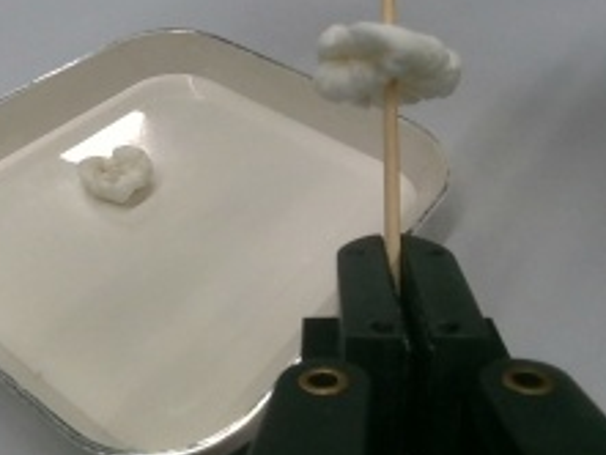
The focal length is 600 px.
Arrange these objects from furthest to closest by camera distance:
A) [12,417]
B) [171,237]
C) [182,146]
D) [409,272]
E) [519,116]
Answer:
[519,116] → [182,146] → [171,237] → [12,417] → [409,272]

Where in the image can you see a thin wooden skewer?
[390, 163]

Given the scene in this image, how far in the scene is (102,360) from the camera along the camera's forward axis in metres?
0.166

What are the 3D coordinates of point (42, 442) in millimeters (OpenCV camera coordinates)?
(-66, 54, 150)

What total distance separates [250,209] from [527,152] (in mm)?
116

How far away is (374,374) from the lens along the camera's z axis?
7.8cm

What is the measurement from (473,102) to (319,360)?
21.1 centimetres

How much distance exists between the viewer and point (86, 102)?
242 millimetres

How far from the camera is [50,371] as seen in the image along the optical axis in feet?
0.534

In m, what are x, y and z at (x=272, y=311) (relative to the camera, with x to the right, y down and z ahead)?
(-0.009, 0.025, 0.178)

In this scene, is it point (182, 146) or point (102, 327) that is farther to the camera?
point (182, 146)

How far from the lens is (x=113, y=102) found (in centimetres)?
24.8

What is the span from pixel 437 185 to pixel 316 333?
12.5cm

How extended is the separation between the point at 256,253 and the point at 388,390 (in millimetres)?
119

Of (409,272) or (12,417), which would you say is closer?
(409,272)

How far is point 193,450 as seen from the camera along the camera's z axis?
0.136 meters

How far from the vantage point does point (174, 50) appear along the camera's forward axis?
259 millimetres

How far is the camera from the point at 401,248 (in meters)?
0.107
